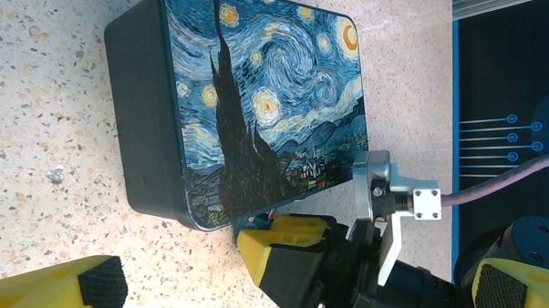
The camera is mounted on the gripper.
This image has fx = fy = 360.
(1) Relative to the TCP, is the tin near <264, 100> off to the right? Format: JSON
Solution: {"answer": false}
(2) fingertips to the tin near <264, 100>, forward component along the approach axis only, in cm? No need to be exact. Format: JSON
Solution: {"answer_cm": 13}
